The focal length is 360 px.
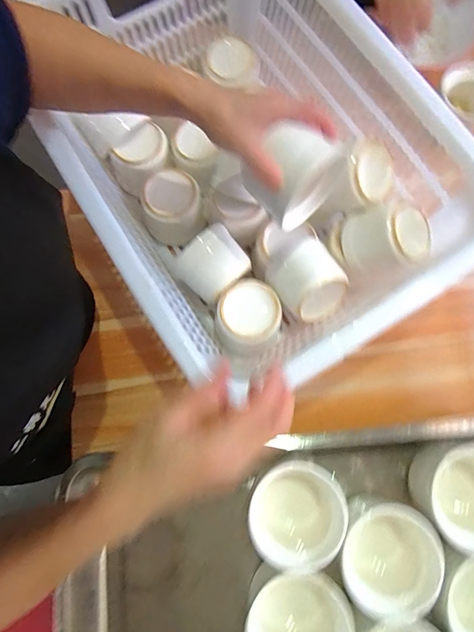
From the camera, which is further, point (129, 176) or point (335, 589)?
point (129, 176)

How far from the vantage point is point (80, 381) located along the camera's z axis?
532mm

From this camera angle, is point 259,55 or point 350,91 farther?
point 259,55

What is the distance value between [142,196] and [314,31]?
1.060 feet

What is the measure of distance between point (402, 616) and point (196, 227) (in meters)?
0.530

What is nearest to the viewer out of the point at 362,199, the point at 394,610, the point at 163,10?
the point at 394,610

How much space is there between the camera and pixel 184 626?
39.7cm

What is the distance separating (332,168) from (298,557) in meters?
0.381

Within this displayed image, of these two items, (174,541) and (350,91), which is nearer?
(174,541)

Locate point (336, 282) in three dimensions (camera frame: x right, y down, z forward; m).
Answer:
(0.128, -0.044, 0.465)

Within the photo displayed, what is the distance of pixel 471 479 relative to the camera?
1.352 feet

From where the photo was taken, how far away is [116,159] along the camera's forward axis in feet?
1.733

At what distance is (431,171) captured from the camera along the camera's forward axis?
45.0 cm

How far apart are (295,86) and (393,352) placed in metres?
0.435

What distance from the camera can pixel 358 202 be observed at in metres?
0.476

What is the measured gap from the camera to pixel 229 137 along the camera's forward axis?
34.9 centimetres

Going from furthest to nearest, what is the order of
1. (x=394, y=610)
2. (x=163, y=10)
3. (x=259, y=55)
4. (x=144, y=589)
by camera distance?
(x=259, y=55)
(x=163, y=10)
(x=144, y=589)
(x=394, y=610)

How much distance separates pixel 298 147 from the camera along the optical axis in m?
0.351

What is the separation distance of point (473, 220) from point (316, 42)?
1.052 ft

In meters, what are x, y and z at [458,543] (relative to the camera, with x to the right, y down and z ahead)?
(0.219, 0.225, 0.358)

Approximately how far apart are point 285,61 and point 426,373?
0.517 meters

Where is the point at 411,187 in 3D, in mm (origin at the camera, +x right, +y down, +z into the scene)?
(234, -172, 486)

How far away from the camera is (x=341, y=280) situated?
466 millimetres
